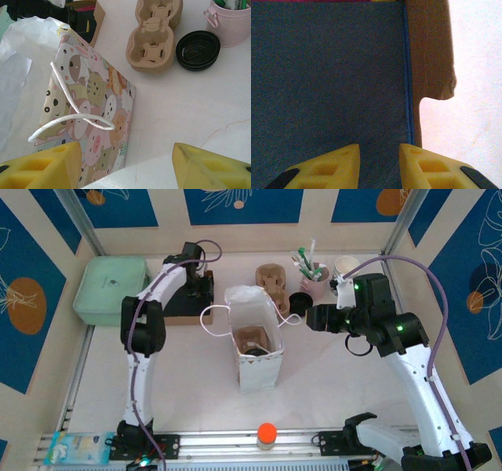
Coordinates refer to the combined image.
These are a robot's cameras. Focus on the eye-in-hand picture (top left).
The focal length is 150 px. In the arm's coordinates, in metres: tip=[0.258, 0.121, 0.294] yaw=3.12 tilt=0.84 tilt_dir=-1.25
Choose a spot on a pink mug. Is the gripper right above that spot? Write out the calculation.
Pink mug: pixel (229, 23)
Spot straight below the gripper: (170, 146)
Gap right in the picture ≈ 0.135 m
Gap up in the picture ≈ 0.222 m
Picture right, in the arm's axes = (cos(yaw), sin(yaw)) = (cos(3.12), sin(3.12)) = (-1.000, 0.022)
Picture up, in the arm's axes = (-sin(yaw), cos(yaw)) = (-0.022, -1.000)
Move = gap right × picture right + gap up × picture up = 0.135 × (-1.000, 0.022) + 0.222 × (-0.022, -1.000) = (-0.140, -0.219) m
Target = tip + move = (0.258, 0.121) + (-0.140, -0.219) = (0.118, -0.098) m
Length of the move = √((-0.140)² + (-0.219)²) = 0.260 m
Lined up (within 0.02 m)? 0.260 ≥ 0.02, so no
